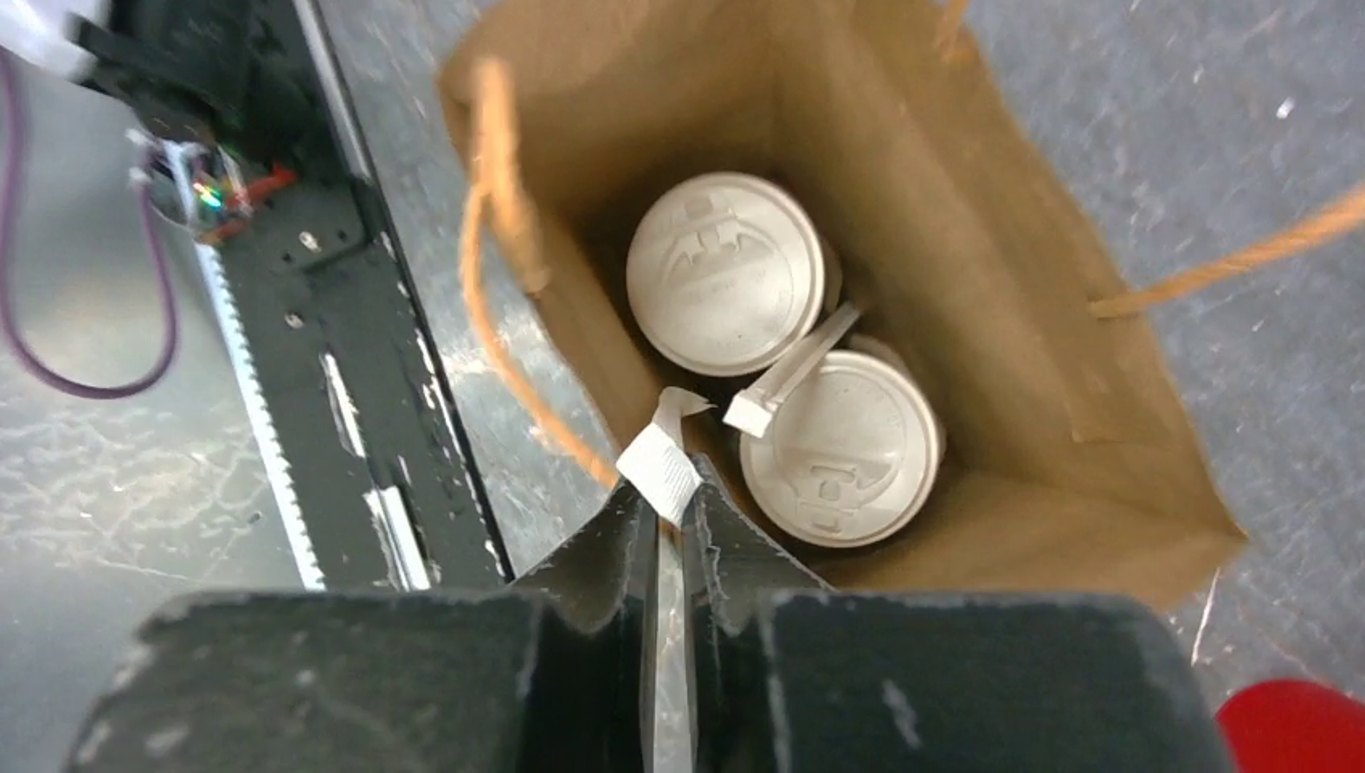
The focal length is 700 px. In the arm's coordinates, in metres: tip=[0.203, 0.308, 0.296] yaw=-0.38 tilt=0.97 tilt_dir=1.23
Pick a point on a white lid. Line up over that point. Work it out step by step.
White lid: at (723, 264)
Where the gripper would land: (706, 453)
Offset right in the image ≈ 0.011 m
Offset up in the image ≈ 0.084 m
Image right, in the arm's axes = (cos(yaw), sin(yaw)) = (cos(-0.38), sin(-0.38)) = (0.929, -0.371)
Image up, in the arm's axes = (-sin(yaw), cos(yaw)) = (0.371, 0.929)
Move = offset right × image right + offset up × image up = 0.011 × (0.929, -0.371) + 0.084 × (0.371, 0.929) = (0.041, 0.074) m
Target = tip + move = (0.203, 0.308) + (0.041, 0.074) = (0.244, 0.382) m
Length of the move = √(0.041² + 0.074²) = 0.085 m
Lined up already (within 0.02 m)? 0.085 ≥ 0.02, so no
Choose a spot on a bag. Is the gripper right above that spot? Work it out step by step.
Bag: at (804, 92)
Where the gripper would land: (706, 453)
Offset right in the image ≈ 0.043 m
Offset up in the image ≈ 0.143 m
Image right, in the arm's axes = (cos(yaw), sin(yaw)) = (cos(-0.38), sin(-0.38)) = (0.929, -0.371)
Image up, in the arm's axes = (-sin(yaw), cos(yaw)) = (0.371, 0.929)
Move = offset right × image right + offset up × image up = 0.043 × (0.929, -0.371) + 0.143 × (0.371, 0.929) = (0.093, 0.117) m
Target = tip + move = (0.203, 0.308) + (0.093, 0.117) = (0.296, 0.425) m
Length of the move = √(0.093² + 0.117²) = 0.149 m
Lined up (within 0.02 m)? 0.149 ≥ 0.02, so no
